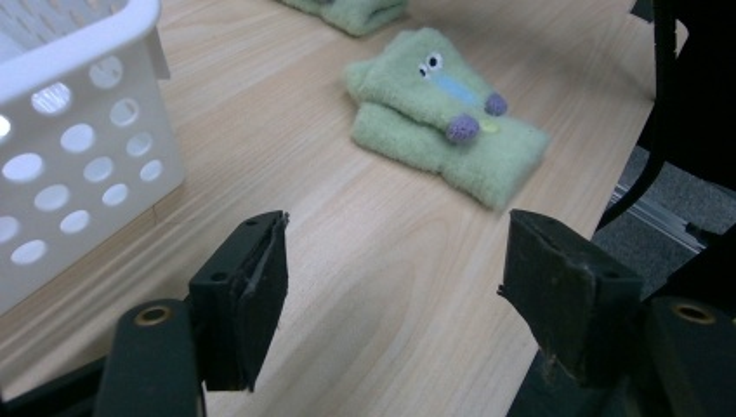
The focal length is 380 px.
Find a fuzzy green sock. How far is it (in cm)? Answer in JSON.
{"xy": [433, 122], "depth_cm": 18.8}
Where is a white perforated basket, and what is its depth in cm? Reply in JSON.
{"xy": [91, 160], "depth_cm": 11.7}
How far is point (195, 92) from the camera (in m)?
0.20
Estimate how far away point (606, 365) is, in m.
0.07
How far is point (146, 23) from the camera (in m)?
0.10
